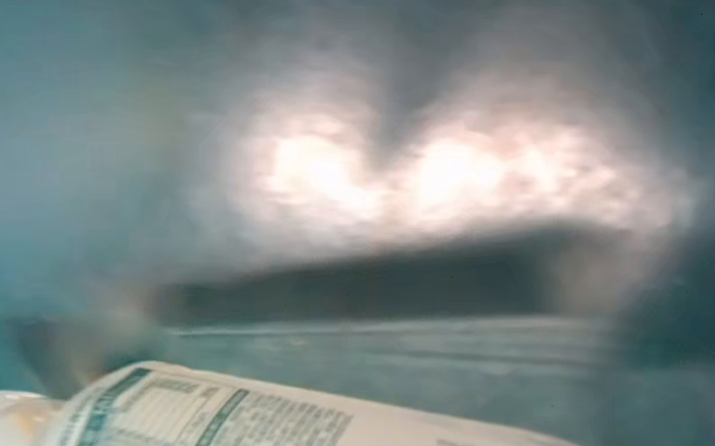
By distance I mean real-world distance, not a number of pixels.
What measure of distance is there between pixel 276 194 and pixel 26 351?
0.134m

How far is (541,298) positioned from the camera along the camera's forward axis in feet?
0.363

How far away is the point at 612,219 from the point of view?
9.8 cm

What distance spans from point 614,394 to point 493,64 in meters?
0.067

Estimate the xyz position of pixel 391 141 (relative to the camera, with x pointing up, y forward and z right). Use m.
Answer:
(0.013, 0.105, 0.006)

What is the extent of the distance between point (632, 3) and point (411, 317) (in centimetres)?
6.8

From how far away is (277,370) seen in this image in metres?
0.151

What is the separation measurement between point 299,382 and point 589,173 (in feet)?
0.292

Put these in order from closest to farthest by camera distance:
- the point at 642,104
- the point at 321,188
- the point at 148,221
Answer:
the point at 642,104, the point at 321,188, the point at 148,221

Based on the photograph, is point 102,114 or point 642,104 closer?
point 642,104

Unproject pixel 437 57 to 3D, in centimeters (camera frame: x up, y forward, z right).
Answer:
(2.4, 9.4, 1.2)

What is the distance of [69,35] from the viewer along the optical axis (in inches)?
4.48

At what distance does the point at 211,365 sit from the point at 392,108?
94mm

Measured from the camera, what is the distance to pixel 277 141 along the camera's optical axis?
113 mm

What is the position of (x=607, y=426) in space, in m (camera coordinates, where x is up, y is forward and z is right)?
(-0.040, 0.121, 0.052)

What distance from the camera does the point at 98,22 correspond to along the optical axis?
110 mm

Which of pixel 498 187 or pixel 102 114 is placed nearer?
pixel 498 187

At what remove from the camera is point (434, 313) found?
0.122 m

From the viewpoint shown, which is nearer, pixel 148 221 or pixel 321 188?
pixel 321 188

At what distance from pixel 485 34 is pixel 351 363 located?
79mm

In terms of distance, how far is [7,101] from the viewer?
5.08 inches

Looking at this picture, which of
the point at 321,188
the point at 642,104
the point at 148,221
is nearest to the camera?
the point at 642,104

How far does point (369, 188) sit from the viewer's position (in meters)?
0.112
